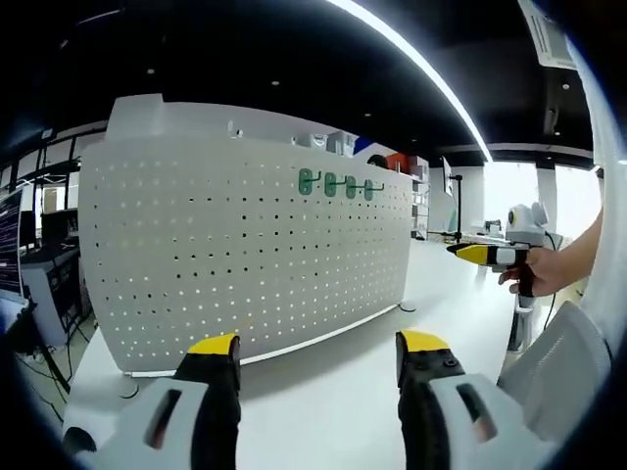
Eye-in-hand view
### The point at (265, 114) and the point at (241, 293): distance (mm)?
3045 mm.

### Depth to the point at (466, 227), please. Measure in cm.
427.1 cm.

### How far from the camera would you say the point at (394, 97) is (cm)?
243.8 cm.

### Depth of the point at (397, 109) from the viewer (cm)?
274.7 cm.

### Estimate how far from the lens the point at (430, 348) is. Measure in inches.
3.1 in.

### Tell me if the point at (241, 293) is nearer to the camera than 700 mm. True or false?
True.

